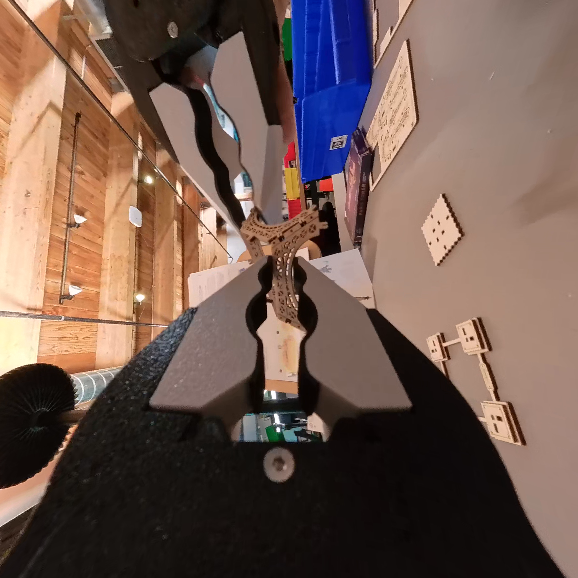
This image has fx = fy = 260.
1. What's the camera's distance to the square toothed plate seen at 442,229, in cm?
23.5
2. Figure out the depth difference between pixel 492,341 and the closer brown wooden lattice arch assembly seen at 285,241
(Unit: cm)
5.5
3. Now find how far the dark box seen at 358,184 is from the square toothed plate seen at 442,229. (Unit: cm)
23.2
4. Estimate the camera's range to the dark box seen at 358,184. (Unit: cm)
43.2
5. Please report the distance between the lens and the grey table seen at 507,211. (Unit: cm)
16.6
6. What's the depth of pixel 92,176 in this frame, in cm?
336.0
